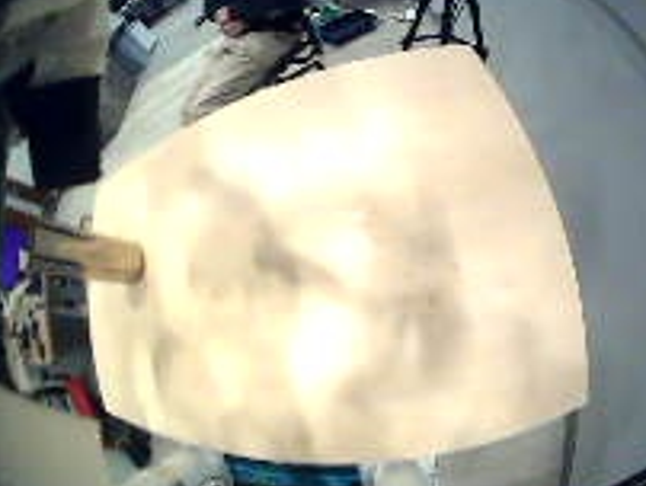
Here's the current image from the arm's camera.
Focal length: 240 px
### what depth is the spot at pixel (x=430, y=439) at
About 285 millimeters

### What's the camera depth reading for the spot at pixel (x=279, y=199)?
About 434 millimeters

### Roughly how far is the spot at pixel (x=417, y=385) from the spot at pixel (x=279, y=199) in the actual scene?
About 386 millimeters

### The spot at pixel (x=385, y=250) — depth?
About 363 millimeters

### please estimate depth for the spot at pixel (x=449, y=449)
About 272 millimeters

